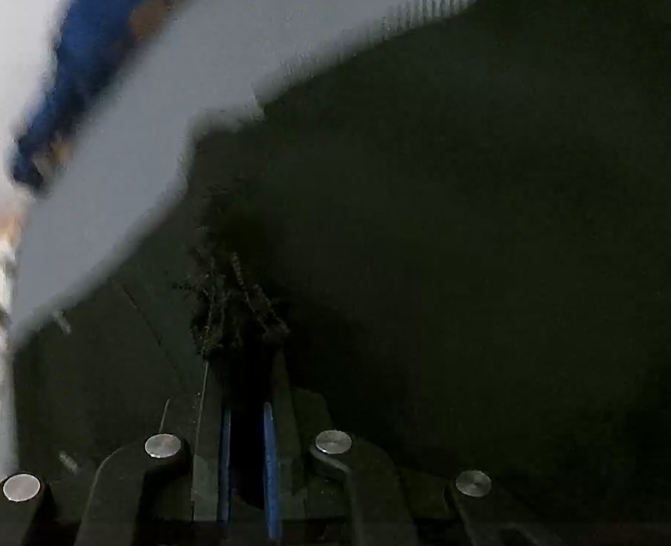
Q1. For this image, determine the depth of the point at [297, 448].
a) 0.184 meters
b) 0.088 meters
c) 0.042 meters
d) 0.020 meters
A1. b

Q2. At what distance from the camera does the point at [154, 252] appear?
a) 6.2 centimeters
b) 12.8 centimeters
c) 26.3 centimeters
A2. c

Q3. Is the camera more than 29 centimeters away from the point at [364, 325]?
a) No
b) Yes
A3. a

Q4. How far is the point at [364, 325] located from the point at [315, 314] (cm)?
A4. 2.1 centimeters.

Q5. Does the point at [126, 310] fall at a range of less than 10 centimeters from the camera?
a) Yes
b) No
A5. b

